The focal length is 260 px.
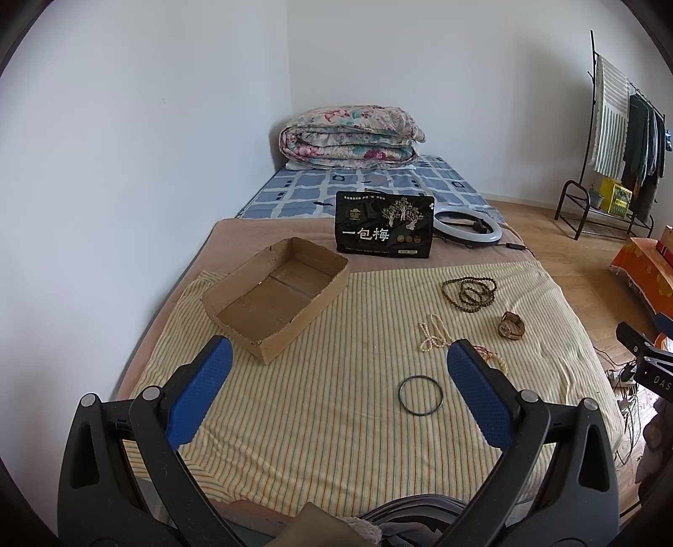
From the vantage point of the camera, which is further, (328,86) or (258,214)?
(328,86)

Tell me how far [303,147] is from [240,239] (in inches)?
29.14

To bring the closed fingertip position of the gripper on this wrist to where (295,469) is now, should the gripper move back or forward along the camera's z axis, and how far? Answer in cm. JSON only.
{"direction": "forward", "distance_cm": 12.8}

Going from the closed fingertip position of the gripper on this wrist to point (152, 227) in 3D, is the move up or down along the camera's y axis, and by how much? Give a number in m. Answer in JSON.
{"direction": "up", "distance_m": 0.120}

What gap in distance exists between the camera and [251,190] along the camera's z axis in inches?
41.05

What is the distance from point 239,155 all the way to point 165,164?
441 millimetres

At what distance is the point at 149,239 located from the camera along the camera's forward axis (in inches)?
18.30

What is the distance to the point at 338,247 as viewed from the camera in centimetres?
65.3

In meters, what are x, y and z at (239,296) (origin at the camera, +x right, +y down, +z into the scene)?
(-0.201, 0.064, 0.506)

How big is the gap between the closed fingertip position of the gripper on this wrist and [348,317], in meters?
0.352

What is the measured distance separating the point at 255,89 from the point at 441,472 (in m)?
1.345

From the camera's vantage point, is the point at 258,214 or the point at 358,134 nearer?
the point at 258,214

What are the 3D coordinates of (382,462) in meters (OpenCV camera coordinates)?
(0.059, 0.258, 0.264)

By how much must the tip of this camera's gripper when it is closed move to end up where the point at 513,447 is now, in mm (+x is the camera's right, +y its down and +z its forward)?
(46, 13, -88)

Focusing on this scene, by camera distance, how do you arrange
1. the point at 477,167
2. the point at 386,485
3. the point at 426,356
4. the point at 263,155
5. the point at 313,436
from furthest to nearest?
1. the point at 477,167
2. the point at 263,155
3. the point at 426,356
4. the point at 313,436
5. the point at 386,485

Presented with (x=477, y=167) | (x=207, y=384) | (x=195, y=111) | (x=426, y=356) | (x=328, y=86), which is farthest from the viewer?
(x=477, y=167)

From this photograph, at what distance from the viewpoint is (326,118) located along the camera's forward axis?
1.136 meters

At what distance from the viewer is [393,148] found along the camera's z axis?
1.233 metres

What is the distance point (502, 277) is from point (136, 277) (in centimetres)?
83.2

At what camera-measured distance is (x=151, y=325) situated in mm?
446

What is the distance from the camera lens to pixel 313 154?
123.9cm

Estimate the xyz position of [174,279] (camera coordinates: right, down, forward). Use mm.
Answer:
(-412, 36, 565)

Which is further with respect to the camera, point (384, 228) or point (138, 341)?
point (384, 228)

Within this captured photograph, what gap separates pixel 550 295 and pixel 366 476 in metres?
0.569

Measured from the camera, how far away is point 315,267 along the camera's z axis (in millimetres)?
585

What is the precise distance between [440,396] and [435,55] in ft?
6.189

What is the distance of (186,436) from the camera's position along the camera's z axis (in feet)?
0.201
